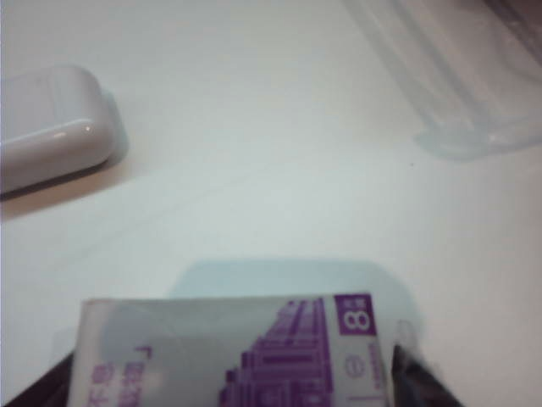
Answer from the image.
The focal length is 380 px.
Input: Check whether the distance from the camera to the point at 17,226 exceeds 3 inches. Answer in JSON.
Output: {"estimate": true}
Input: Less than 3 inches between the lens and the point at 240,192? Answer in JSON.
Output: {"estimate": false}
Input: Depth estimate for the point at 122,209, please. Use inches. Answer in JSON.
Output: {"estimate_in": 5.6}
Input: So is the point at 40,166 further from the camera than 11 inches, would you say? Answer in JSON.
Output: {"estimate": false}
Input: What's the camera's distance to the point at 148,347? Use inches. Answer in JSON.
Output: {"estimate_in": 3.7}
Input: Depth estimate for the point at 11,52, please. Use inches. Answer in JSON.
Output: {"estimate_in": 7.0}
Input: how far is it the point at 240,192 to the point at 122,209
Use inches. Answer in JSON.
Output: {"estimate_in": 1.7}
